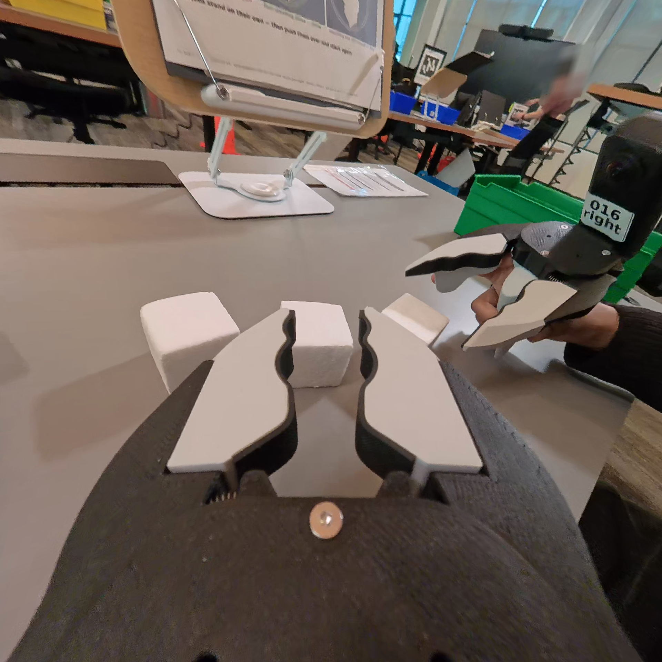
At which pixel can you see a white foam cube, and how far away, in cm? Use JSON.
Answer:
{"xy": [316, 345], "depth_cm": 19.0}

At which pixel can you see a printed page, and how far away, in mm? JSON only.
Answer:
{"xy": [271, 39], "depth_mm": 301}

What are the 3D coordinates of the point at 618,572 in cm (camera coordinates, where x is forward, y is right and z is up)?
(23.9, 24.7, -20.8)

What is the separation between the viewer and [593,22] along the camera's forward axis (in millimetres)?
4432

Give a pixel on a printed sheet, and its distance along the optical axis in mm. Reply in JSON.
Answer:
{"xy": [361, 180], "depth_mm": 678}

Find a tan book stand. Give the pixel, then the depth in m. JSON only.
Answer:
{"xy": [246, 111], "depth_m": 0.314}

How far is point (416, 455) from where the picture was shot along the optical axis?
0.064 m

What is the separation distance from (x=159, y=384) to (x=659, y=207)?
1.196 ft

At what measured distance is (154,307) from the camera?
0.182m

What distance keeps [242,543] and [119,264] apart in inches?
12.50

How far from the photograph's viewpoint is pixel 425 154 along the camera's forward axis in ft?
9.737

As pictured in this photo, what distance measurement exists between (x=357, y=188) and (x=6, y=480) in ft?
2.173

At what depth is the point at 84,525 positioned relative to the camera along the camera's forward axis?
0.053m

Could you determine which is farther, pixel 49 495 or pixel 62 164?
pixel 62 164

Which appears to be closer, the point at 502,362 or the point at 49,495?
the point at 49,495

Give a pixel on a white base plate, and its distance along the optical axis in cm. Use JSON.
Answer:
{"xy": [257, 203], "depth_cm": 44.0}

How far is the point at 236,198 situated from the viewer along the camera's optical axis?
43.8 centimetres

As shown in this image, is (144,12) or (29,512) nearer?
(29,512)

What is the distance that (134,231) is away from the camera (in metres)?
0.320

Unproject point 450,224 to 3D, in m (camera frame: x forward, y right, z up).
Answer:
(0.599, 0.258, 0.230)

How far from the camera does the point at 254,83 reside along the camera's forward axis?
1.002ft

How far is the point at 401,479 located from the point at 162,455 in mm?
54
